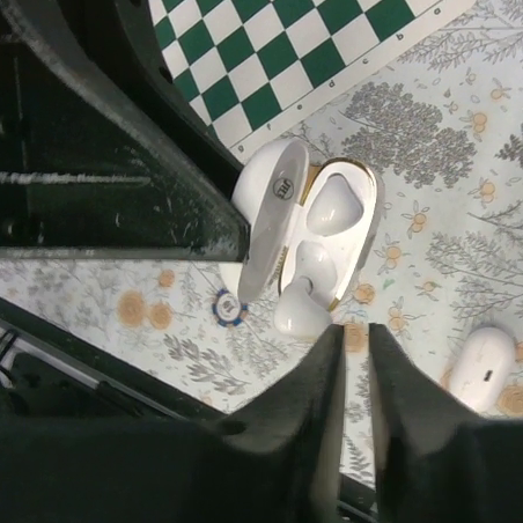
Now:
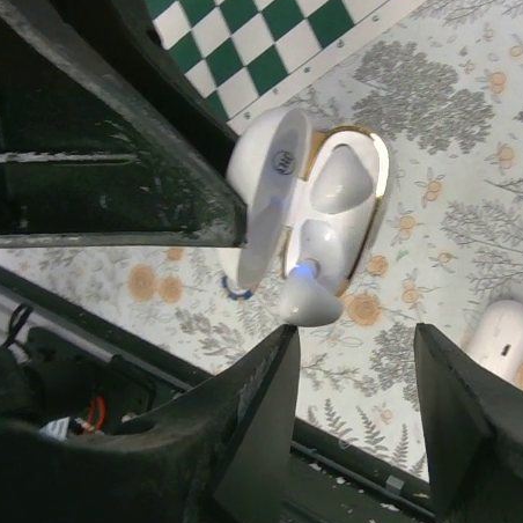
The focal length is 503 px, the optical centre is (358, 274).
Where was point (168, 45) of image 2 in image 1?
[173, 80]
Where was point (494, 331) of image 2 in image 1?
[477, 357]
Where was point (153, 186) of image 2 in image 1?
[164, 207]
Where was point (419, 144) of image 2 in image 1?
[405, 178]
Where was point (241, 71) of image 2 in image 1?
[236, 106]
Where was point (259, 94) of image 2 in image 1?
[253, 128]
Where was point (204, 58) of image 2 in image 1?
[200, 94]
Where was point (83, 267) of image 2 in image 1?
[73, 293]
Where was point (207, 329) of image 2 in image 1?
[195, 355]
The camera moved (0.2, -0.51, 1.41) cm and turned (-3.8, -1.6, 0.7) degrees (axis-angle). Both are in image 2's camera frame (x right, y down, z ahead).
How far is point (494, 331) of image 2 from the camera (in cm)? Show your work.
Match in image 1: (477, 357)
Lens distortion: small
With the camera's turn undone = (477, 357) rotated by (3.8, 1.6, -0.7) degrees = (492, 322)
Disparity in y = 322 - 331 = -9 px, too small to triangulate
Depth: about 36.5 cm
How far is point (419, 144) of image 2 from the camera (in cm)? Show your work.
Match in image 1: (405, 178)
Lens distortion: small
With the camera's turn undone = (405, 178) rotated by (3.8, 1.6, -0.7) degrees = (419, 142)
Disparity in y = 142 - 144 = -2 px, too small to triangulate
Depth: about 41.4 cm
